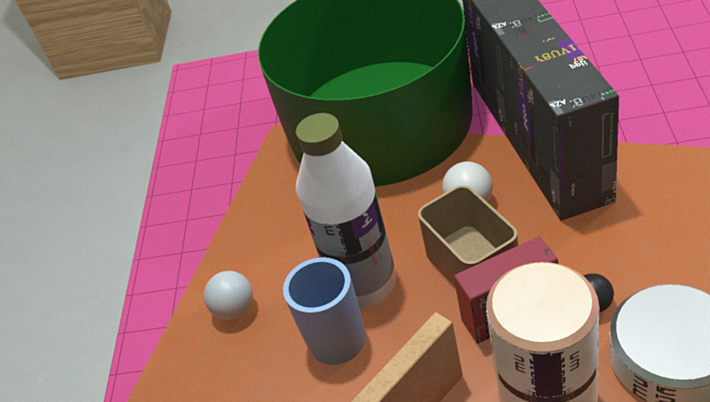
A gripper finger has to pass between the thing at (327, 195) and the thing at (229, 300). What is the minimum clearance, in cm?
6.2
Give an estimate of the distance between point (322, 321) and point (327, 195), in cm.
9.0
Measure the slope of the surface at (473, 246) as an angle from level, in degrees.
0
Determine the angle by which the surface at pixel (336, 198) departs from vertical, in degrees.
24
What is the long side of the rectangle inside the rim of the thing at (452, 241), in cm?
7.1
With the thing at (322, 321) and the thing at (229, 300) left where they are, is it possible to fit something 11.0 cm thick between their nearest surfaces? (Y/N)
N
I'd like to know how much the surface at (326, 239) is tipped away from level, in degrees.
90
